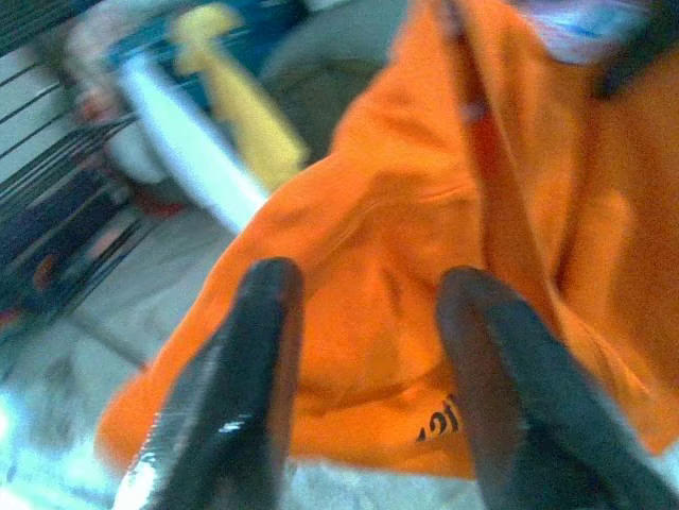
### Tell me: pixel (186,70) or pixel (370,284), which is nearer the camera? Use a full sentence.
Out of pixel (186,70) and pixel (370,284), closest to the camera is pixel (370,284).

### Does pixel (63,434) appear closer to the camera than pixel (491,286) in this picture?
no

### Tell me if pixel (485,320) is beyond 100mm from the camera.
no

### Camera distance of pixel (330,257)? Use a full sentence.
The distance from the camera to pixel (330,257) is 129mm.

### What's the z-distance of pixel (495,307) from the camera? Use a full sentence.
Pixel (495,307) lies at roughly 76mm from the camera.

